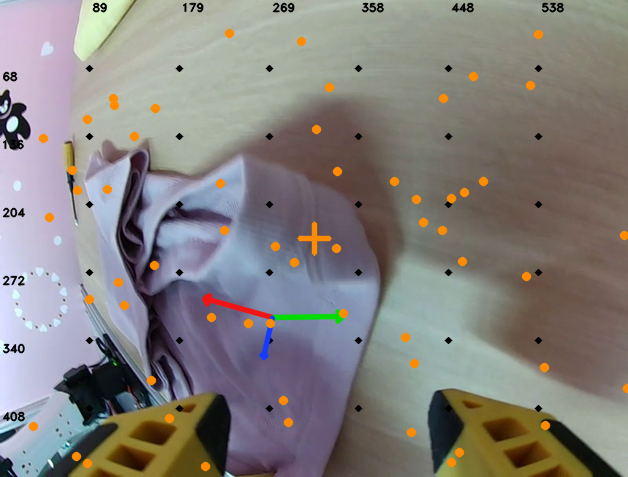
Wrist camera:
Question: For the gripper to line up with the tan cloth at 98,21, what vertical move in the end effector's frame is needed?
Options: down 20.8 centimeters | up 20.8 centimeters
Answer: up 20.8 centimeters

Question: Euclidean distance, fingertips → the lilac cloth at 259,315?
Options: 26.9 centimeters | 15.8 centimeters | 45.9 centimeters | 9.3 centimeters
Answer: 9.3 centimeters

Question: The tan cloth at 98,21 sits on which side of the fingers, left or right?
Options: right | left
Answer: left

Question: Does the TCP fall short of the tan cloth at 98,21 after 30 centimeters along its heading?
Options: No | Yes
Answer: No

